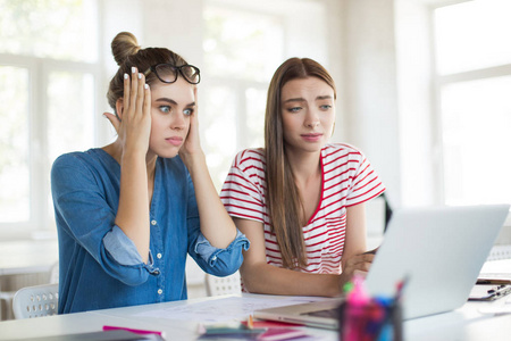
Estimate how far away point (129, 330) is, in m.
1.055
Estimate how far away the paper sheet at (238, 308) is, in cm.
131.1
